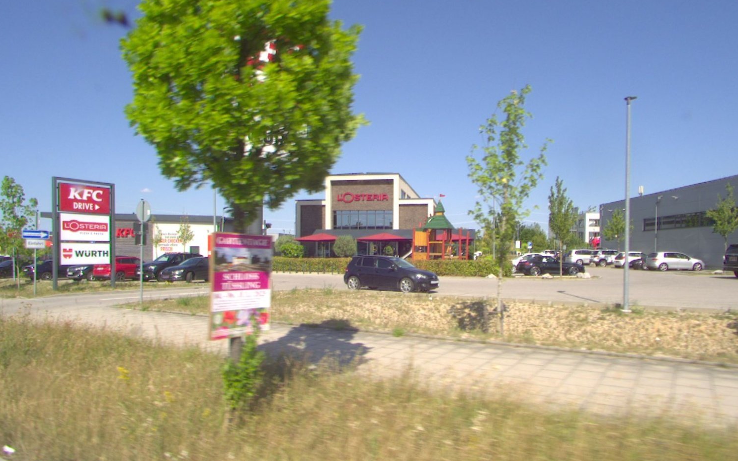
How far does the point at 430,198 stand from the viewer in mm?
50626

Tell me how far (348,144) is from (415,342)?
4374 mm

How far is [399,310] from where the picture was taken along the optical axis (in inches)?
599

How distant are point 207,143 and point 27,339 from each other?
222 inches

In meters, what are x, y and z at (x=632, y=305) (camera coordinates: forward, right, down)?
(13.99, 7.72, 2.12)

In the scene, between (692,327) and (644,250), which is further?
(644,250)

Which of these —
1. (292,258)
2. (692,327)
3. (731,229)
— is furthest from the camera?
(292,258)

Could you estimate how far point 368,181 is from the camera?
2054 inches

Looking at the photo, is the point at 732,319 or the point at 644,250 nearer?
the point at 732,319

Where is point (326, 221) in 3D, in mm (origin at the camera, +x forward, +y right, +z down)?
(52446, -4543, -851)

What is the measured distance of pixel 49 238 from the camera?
18125 millimetres

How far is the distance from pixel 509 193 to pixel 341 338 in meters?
5.95

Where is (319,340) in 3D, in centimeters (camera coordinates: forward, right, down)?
(803, -82, 178)

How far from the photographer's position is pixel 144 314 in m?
11.9

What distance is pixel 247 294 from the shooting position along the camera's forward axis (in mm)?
4240

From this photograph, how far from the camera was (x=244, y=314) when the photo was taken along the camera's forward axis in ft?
13.8

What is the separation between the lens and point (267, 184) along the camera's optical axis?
403 cm

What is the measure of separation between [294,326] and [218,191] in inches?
220

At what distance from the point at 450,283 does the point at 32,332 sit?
20.6 m

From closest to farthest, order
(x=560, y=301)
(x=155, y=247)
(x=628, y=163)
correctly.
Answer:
1. (x=628, y=163)
2. (x=560, y=301)
3. (x=155, y=247)

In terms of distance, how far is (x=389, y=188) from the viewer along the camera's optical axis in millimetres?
51714

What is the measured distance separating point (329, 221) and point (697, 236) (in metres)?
33.8

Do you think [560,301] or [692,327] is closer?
[692,327]
